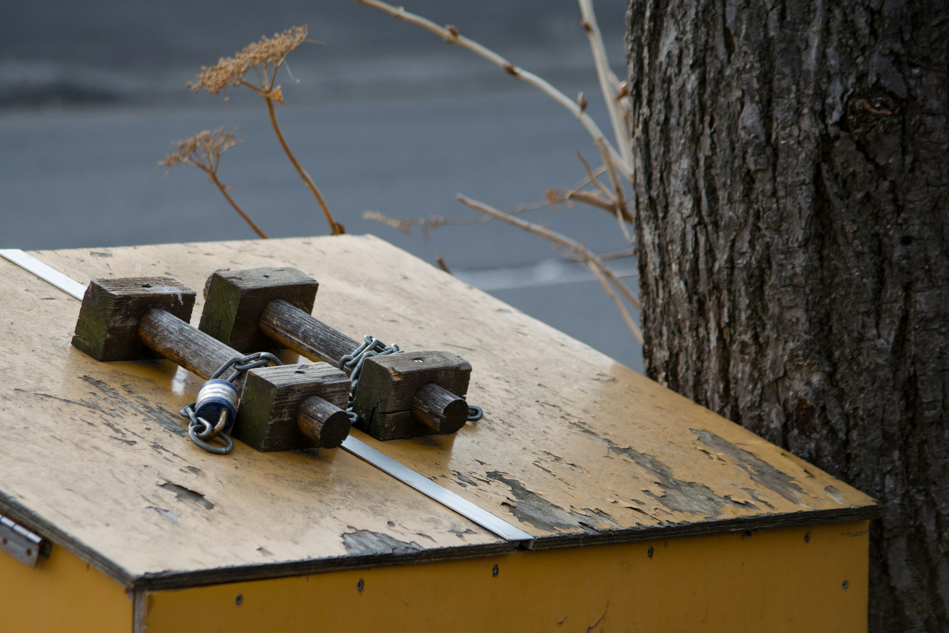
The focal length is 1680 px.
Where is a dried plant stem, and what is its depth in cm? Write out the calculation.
Location: (557, 241)
Opposite edges: (458, 195), (639, 305)
Span in pixels = sqrt((639 - 458)^2 + (305 - 195)^2) = 212 px
Actual span: about 27.7 cm
Distance from the camera = focal length * actual span / span in pixels = 1680 * 27.7 / 212 = 219.5 cm
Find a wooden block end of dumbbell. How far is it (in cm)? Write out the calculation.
Location: (125, 314)
Opposite edges: (71, 343), (183, 284)
Span in pixels = sqrt((183 - 71)^2 + (343 - 284)^2) = 127 px
Actual span: about 11.2 cm
Distance from the camera = focal length * actual span / span in pixels = 1680 * 11.2 / 127 = 148.2 cm
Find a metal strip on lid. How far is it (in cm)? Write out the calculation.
Location: (438, 491)
Opposite edges: (341, 443), (532, 542)
Span in pixels = sqrt((532 - 341)^2 + (542 - 443)^2) = 215 px
Actual span: about 17.6 cm
Distance from the camera = focal length * actual span / span in pixels = 1680 * 17.6 / 215 = 137.5 cm
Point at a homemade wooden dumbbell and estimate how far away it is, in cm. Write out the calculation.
Location: (202, 355)
Opposite edges: (83, 295), (346, 435)
Span in pixels = sqrt((346 - 83)^2 + (435 - 295)^2) = 298 px
Actual span: about 25.6 cm
Distance from the camera = focal length * actual span / span in pixels = 1680 * 25.6 / 298 = 144.3 cm
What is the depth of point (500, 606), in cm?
133.1
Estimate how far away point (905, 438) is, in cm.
161.6
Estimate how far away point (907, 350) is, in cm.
160.6
